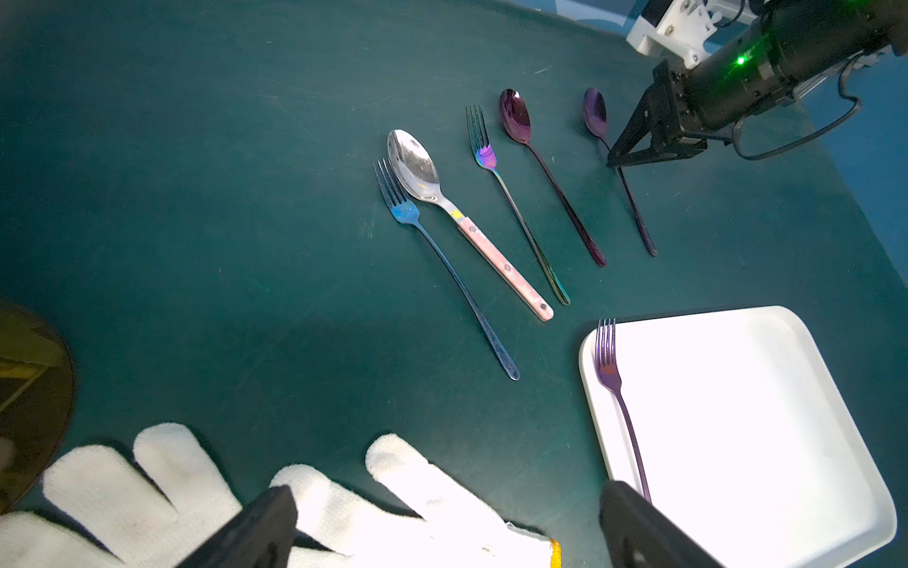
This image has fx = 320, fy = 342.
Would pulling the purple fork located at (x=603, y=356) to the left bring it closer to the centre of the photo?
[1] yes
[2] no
[1]
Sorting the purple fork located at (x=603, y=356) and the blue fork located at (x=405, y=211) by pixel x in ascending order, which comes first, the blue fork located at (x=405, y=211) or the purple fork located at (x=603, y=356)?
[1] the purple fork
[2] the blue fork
[2]
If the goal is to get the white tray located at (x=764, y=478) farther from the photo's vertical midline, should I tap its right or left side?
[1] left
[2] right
[1]
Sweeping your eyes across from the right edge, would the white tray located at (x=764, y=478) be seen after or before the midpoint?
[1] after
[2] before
[2]
